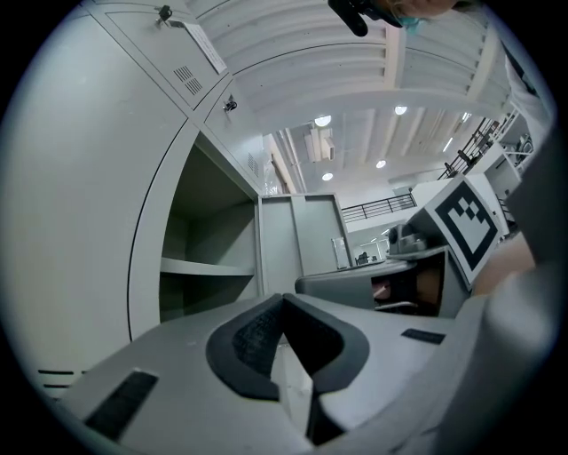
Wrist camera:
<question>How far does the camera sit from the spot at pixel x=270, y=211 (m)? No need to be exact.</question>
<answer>0.40 m</answer>
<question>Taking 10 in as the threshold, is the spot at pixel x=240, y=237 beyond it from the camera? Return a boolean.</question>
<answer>true</answer>
